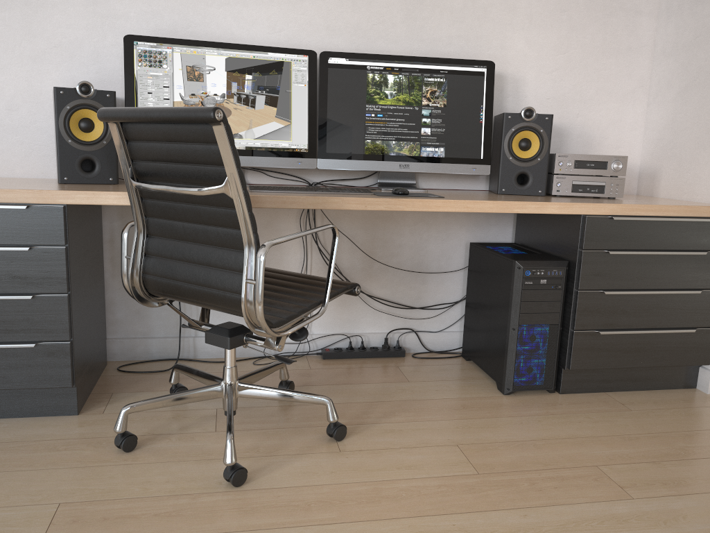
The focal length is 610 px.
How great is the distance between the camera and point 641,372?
2.46 m

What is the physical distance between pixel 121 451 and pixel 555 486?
1.26 metres

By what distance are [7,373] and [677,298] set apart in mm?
2389

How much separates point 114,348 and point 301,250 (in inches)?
34.5

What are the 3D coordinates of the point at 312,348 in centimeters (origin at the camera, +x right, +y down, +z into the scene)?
(-19, 36, 273)

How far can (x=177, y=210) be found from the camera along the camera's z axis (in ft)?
5.72

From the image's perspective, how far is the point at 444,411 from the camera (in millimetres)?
2201

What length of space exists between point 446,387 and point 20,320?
5.00 feet

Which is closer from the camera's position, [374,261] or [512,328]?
[512,328]

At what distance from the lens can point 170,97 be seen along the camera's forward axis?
2.28 metres

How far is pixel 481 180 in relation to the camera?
2.75 m

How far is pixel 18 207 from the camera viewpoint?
6.05ft

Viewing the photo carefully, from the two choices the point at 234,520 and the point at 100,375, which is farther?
the point at 100,375

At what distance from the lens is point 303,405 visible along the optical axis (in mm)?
2201

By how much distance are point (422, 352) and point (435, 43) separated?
136 centimetres

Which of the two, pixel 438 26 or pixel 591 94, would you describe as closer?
pixel 438 26

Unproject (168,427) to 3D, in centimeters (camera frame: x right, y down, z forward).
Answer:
(-61, 52, 199)

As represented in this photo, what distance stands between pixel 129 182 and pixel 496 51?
5.52 ft

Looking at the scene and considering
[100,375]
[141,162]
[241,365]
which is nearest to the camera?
[141,162]

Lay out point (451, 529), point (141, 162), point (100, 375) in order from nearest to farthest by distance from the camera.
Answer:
point (451, 529) < point (141, 162) < point (100, 375)

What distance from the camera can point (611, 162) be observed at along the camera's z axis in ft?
8.13

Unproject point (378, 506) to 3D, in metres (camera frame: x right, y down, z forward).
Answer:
(0.06, 0.62, 1.59)

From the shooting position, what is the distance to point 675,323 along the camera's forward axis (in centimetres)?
239
